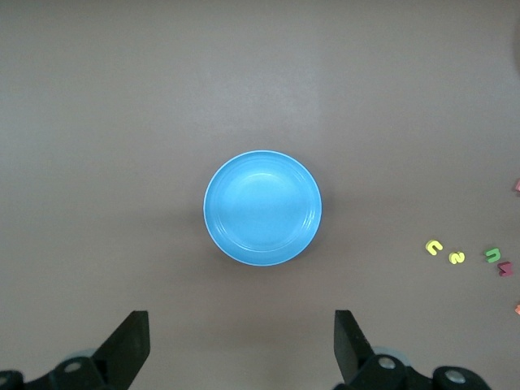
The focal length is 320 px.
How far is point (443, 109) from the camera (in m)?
0.531
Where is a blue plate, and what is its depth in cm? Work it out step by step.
Position in the image: (262, 199)
Opposite edges: (204, 208), (321, 208)
Size in the image = 321 - 204 = 117 px
Real size ≈ 19.6 cm
Depth = focal length * real size / size in the image = 320 * 19.6 / 117 = 53.6 cm
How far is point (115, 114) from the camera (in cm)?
52.1
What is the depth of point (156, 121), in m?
0.525
